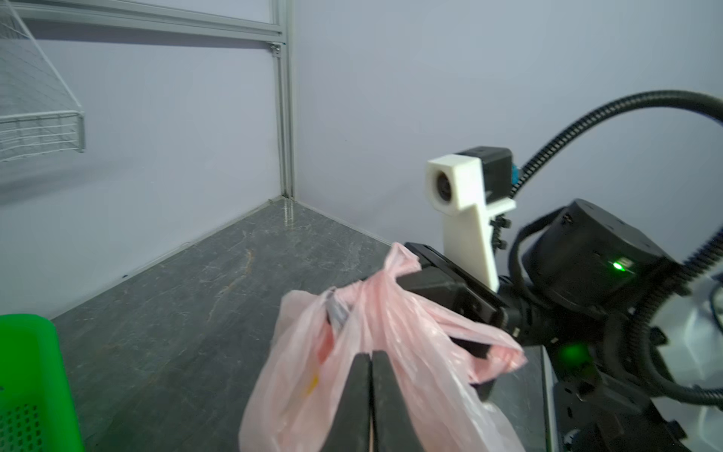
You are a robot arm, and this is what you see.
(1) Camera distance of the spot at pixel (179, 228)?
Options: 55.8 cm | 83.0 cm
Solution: 55.8 cm
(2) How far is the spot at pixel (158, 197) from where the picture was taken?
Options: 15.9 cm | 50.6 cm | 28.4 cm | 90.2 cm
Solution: 50.6 cm
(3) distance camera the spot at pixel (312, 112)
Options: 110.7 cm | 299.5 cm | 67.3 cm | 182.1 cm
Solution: 67.3 cm
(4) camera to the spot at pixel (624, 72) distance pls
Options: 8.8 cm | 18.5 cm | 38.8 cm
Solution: 38.8 cm
